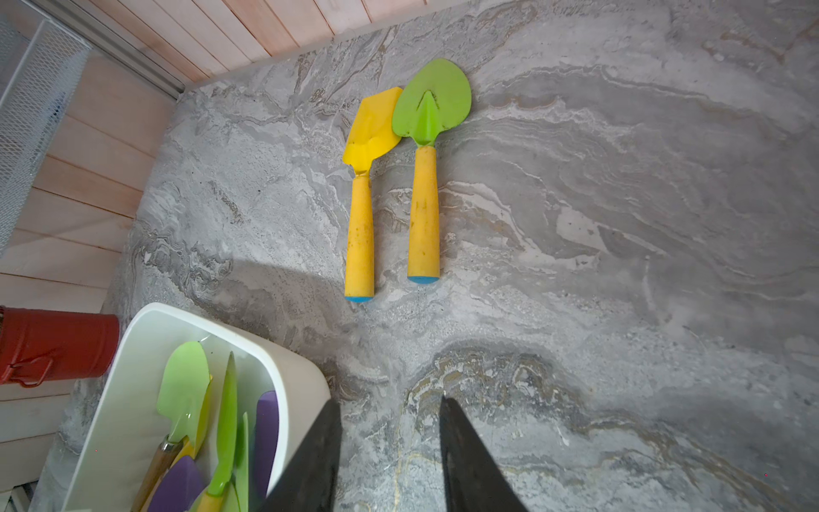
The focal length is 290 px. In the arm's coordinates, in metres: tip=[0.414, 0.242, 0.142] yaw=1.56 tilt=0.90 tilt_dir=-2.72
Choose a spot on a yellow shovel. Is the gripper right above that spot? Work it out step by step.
Yellow shovel: pixel (361, 212)
Spot straight below the gripper: (476, 386)
Gap right in the picture ≈ -0.080 m
Gap up in the picture ≈ 0.126 m
Picture right, in the arm's axes = (cos(yaw), sin(yaw)) = (cos(1.56), sin(1.56)) = (0.011, 1.000)
Picture up, in the arm's axes = (-sin(yaw), cos(yaw)) = (-1.000, 0.011)
Move = gap right · picture right + gap up · picture up = -0.080 · (0.011, 1.000) + 0.126 · (-1.000, 0.011) = (-0.127, -0.079) m
Goal = tip + move = (0.414, 0.242) + (-0.127, -0.079) = (0.287, 0.163) m
Length of the move = √((-0.127)² + (-0.079)²) = 0.150 m
Lined up (within 0.02 m)? 0.150 ≥ 0.02, so no
